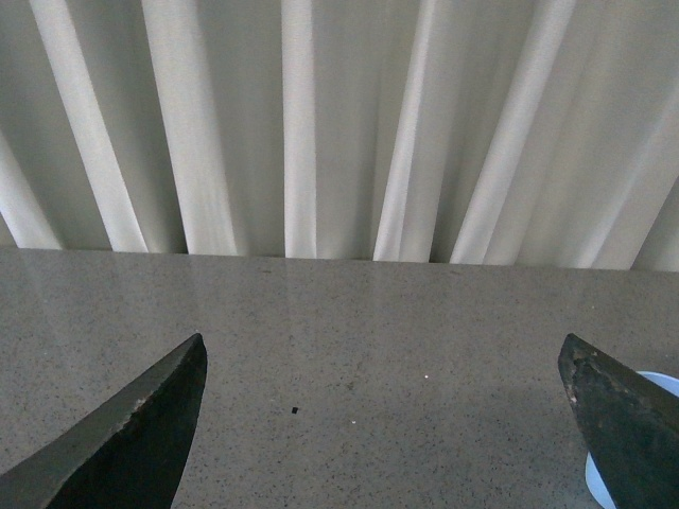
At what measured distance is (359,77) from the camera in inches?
20.24

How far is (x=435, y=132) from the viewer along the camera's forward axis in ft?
1.735

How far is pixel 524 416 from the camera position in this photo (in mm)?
414

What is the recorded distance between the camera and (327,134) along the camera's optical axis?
541 mm

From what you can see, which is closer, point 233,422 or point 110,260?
point 233,422

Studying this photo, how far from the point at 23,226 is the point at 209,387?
44.9 centimetres

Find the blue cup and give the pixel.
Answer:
(598, 485)

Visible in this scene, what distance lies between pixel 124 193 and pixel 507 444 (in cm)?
56.3

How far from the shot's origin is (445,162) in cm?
56.2

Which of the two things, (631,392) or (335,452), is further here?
(335,452)

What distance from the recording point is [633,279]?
62.6cm

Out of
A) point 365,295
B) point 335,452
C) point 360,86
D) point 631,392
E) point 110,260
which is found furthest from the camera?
point 110,260

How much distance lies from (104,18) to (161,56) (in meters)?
0.078

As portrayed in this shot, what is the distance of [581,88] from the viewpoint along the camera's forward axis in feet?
1.689

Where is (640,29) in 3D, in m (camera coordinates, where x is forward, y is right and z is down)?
(0.479, 0.343, -0.264)

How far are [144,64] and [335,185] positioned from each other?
11.21 inches

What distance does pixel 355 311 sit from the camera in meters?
0.551

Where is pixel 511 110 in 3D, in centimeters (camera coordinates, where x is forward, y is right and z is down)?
(50.7, 20.8, -18.1)
